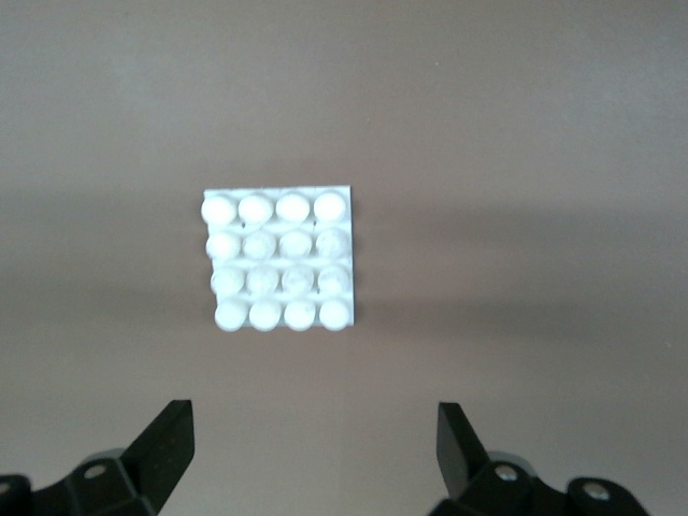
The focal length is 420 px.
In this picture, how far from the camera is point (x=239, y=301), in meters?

0.386m.

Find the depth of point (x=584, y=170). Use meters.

0.346m.

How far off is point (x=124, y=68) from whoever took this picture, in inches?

13.4in.

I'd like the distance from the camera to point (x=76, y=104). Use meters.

0.349m.

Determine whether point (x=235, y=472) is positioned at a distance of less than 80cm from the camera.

Yes.

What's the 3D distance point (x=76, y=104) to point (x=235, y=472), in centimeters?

39.0cm.

